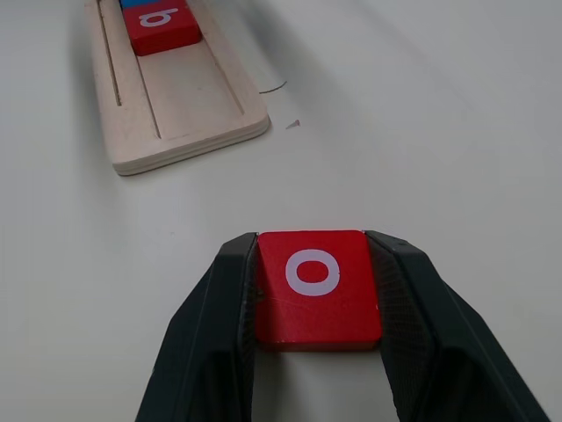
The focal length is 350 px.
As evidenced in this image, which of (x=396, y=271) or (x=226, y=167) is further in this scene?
(x=226, y=167)

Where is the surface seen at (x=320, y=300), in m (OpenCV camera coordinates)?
(0.011, 0.023, 0.089)

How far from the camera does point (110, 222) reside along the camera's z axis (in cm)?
12.3

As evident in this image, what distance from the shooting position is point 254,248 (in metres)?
0.090

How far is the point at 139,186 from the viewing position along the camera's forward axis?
13.1 cm

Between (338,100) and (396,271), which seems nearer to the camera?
(396,271)

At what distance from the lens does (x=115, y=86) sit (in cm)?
15.4

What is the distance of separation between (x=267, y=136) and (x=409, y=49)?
9.4 centimetres

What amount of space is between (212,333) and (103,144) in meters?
0.114

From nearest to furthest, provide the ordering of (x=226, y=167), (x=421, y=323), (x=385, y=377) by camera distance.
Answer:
(x=421, y=323) < (x=385, y=377) < (x=226, y=167)

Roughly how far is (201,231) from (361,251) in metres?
0.055

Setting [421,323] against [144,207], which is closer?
[421,323]

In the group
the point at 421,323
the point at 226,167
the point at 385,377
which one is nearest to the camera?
the point at 421,323

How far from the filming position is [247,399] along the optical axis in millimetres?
68

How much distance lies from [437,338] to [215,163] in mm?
101

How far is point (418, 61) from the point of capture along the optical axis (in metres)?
0.171

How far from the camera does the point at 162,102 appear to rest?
0.149m

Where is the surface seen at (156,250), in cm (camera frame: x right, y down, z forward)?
(-4.0, 1.3, 11.6)

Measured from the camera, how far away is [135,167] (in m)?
0.132

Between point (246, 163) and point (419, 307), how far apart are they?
3.50 inches

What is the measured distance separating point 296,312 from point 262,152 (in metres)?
0.072

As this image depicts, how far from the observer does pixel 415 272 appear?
0.072 metres

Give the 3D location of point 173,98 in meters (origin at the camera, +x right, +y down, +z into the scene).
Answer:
(-0.045, -0.049, 0.151)
